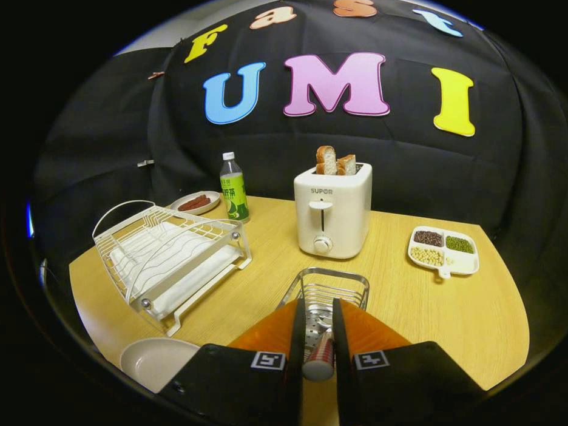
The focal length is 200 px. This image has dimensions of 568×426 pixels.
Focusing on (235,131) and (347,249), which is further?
(235,131)

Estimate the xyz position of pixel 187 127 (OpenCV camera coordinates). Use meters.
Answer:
(-0.496, -0.475, 0.803)

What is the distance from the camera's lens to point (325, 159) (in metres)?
0.362

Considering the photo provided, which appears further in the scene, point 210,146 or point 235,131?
point 210,146

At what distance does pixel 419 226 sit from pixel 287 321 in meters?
0.419

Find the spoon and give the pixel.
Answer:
(318, 357)

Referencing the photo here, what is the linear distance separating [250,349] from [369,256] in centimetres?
31.8

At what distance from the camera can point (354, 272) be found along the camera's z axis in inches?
12.08

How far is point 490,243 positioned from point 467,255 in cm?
15.1

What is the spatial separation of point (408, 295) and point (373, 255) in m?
0.121

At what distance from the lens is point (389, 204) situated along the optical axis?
23.41 inches

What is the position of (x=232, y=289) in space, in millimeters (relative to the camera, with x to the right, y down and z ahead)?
(-92, 144, 304)

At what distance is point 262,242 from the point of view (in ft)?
1.432

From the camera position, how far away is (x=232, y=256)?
36.3cm

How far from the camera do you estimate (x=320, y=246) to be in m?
0.327

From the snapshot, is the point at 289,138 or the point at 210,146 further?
the point at 210,146

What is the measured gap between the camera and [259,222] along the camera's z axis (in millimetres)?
530

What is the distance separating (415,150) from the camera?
484mm
